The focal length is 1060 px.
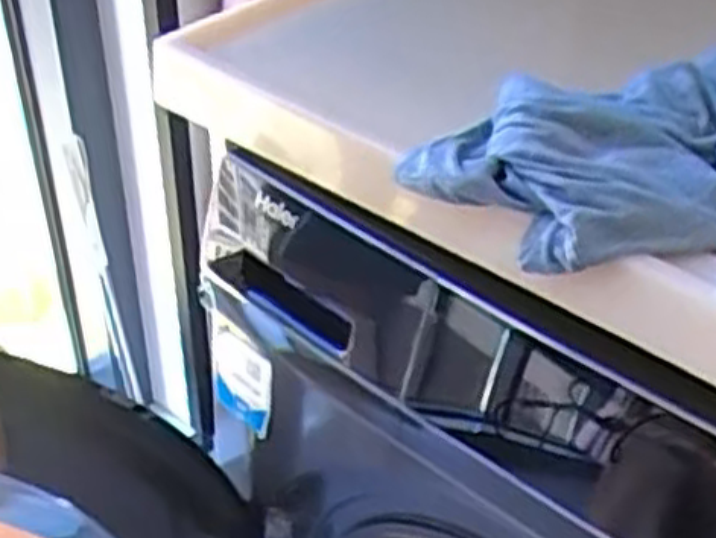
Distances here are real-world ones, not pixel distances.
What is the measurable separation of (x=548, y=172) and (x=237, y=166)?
212mm

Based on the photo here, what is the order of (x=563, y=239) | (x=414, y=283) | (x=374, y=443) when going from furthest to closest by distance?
(x=414, y=283) > (x=374, y=443) > (x=563, y=239)

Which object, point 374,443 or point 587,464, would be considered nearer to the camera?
point 374,443

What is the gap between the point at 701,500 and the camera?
0.797m

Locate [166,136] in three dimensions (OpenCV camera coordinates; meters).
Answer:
(-0.123, -0.086, 0.688)

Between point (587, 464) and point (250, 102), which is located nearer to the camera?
point (250, 102)

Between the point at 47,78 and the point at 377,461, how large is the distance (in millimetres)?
599

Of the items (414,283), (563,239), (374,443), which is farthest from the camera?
(414,283)

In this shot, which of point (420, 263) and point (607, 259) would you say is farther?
point (420, 263)

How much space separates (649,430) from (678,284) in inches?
10.84

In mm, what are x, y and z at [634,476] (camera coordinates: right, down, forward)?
(213, 160, 808)

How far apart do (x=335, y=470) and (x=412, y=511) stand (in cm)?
6.1

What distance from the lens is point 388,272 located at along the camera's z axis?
765 millimetres

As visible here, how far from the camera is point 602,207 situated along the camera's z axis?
0.512 m

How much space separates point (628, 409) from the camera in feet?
2.456

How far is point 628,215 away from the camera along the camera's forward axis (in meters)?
0.511

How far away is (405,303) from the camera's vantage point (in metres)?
0.781

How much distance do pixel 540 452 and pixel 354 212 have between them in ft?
1.035

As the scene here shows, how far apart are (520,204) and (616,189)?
47 mm

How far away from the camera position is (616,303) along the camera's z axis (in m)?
0.516

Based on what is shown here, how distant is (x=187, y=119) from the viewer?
634 millimetres

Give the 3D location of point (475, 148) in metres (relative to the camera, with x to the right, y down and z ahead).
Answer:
(0.060, -0.062, 0.547)

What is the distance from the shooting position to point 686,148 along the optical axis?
570mm
